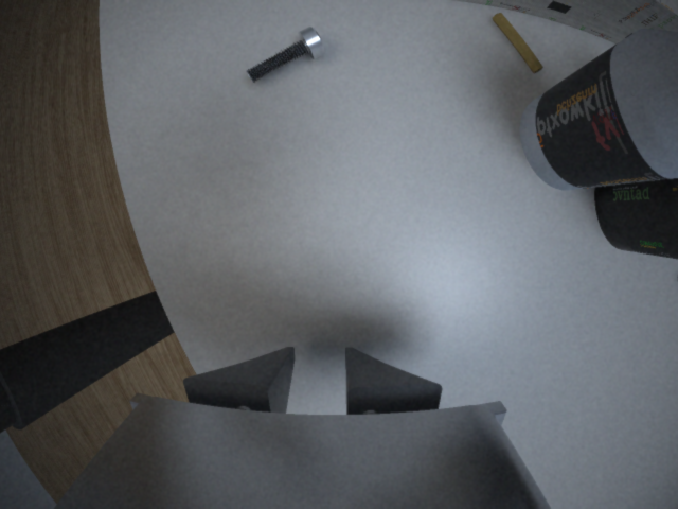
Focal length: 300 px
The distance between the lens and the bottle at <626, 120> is 53 mm.
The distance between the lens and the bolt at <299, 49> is 111 mm.
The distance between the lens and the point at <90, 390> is 1145 mm.
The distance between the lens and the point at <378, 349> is 133 mm.
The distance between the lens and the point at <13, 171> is 1063 mm.
